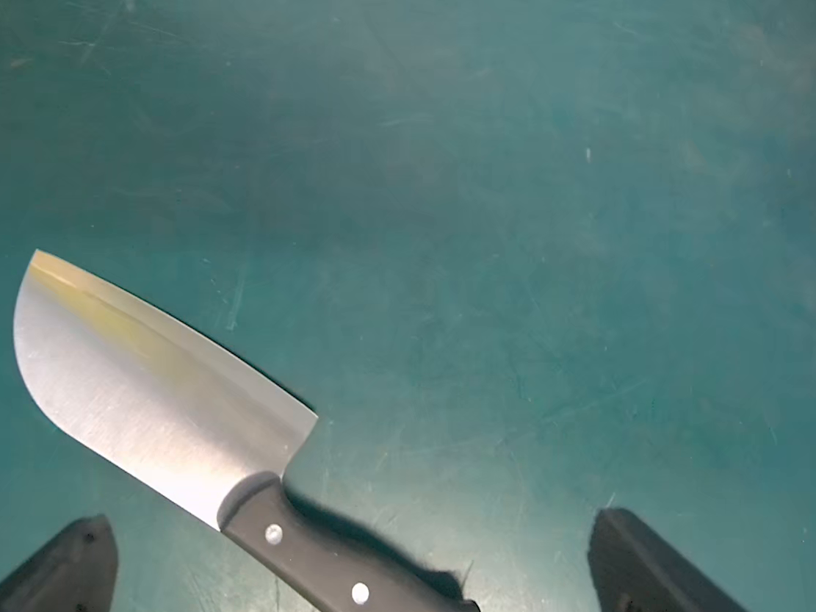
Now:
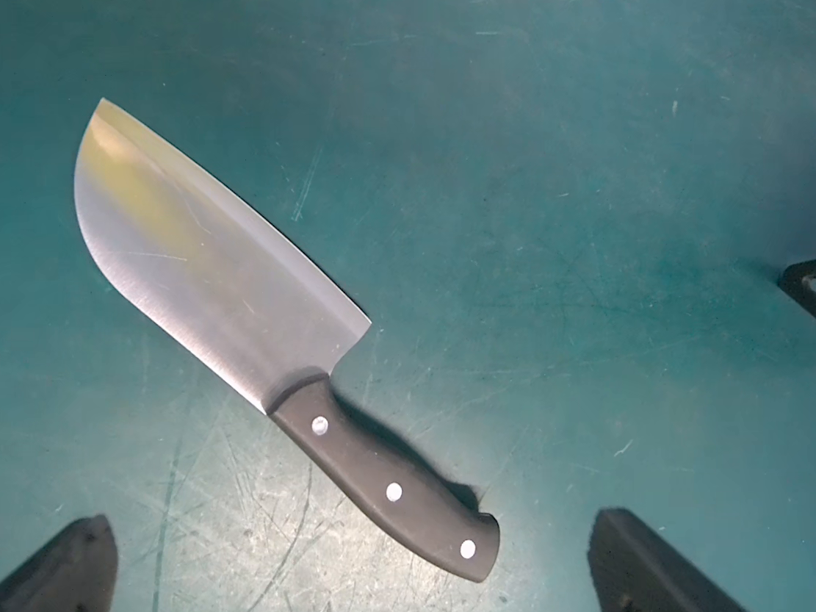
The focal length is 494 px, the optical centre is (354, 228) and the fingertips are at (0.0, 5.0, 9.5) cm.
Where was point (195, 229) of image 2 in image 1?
[132, 356]
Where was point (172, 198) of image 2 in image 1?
[110, 330]
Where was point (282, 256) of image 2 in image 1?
[221, 367]
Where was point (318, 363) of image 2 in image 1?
[268, 467]
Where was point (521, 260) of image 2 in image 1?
[462, 327]
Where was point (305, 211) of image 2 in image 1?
[239, 319]
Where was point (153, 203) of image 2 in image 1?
[91, 338]
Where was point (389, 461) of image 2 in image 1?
[352, 560]
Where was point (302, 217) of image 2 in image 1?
[237, 325]
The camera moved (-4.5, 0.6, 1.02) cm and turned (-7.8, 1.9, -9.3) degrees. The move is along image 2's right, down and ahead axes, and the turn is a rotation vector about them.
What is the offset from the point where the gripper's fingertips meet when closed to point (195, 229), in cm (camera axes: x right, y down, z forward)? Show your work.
Same point in image 1: (132, 356)
Lens distortion: small
With the camera's turn undone = (132, 356) rotated by (7.8, -1.9, 9.3) degrees = (105, 250)
Parallax in x = 105 − 195 = -90 px
Pixels from centre = 105 − 354 = -249 px
Depth = (focal length × move right − pixels from centre × move ahead) / parallax = (494 × (-4.5) − (-249) × 1.02) / (-90) = (-2223 − (-253.98)) / (-90) = -1969.02 / (-90) = 21.9 cm
Right of the camera = (x − centre x) × depth / focal length = (195 − 354) × 21.9 / 494 = -7.0 cm
Down from the camera = (y − centre y) × depth / focal length = (229 − 228) × 21.9 / 494 = 0.0 cm
From the fingertips = (right, down, depth) − fingertips = (-7.0, 0.0, 21.9) − (0.0, 5.0, 9.5) = (-7.0, -5.0, 12.4) cm
Is that point where the fingertips would close? no
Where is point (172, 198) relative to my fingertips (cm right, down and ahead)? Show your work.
Same point in image 1: (110, 330)
Lens distortion: small
With the camera's turn undone = (110, 330) rotated by (7.8, -1.9, 9.3) degrees = (85, 221)
Parallax in x = 85 − 172 = -87 px
Pixels from centre = 85 − 354 = -269 px
Depth = (focal length × move right − pixels from centre × move ahead) / parallax = (494 × (-4.5) − (-269) × 1.02) / (-87) = (-2223 − (-274.38)) / (-87) = -1948.62 / (-87) = 22.4 cm
Right of the camera = (x − centre x) × depth / focal length = (172 − 354) × 22.4 / 494 = -8.3 cm
Down from the camera = (y − centre y) × depth / focal length = (198 − 228) × 22.4 / 494 = -1.4 cm
From the fingertips = (right, down, depth) − fingertips = (-8.3, -1.4, 22.4) − (0.0, 5.0, 9.5) = (-8.3, -6.4, 12.9) cm
Is that point where the fingertips would close? no
